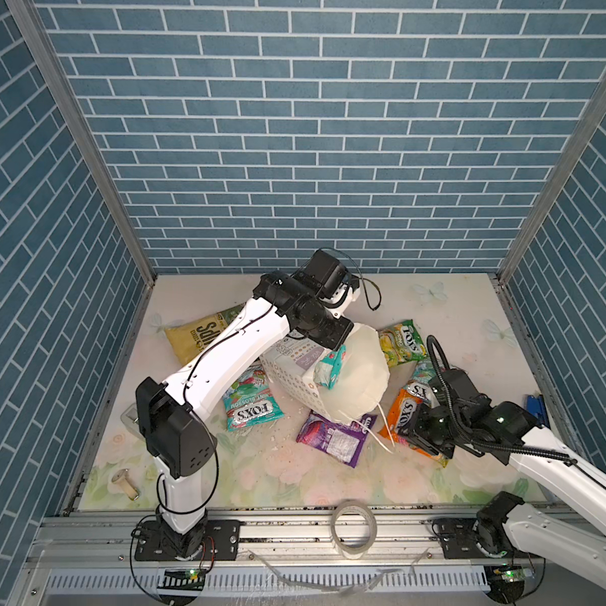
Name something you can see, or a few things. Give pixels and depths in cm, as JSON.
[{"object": "small beige spool", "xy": [121, 477], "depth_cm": 81.2}, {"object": "clear tape roll", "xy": [352, 550], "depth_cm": 70.8}]
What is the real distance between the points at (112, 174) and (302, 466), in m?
0.892
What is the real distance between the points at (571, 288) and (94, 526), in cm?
124.5
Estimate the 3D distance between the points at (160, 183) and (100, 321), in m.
0.406
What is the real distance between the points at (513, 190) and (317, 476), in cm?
91.5
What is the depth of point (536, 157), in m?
0.960
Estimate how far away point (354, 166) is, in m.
0.972
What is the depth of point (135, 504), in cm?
79.7
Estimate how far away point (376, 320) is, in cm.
113.5
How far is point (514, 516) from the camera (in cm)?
64.4
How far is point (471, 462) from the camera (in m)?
0.860
